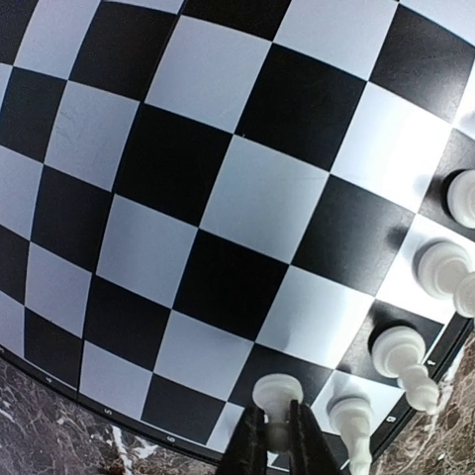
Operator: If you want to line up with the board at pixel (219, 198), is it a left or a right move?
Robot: Left, no doubt.
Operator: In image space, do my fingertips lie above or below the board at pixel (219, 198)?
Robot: The fingertips appear below the board at pixel (219, 198) in the camera image.
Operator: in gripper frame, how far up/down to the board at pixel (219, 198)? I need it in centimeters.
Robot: The gripper should go 5.6 cm up.
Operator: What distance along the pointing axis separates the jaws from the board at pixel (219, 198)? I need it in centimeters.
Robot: It's 3.8 cm.
